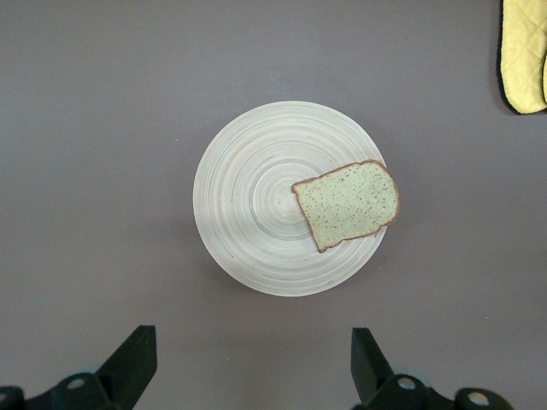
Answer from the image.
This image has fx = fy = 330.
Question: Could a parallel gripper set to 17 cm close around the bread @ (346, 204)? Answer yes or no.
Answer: yes

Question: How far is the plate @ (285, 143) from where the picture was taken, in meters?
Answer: roughly 0.503 m

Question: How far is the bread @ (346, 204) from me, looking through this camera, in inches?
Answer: roughly 19.5 in

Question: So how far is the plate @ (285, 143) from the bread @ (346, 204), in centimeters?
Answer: roughly 13.0 cm

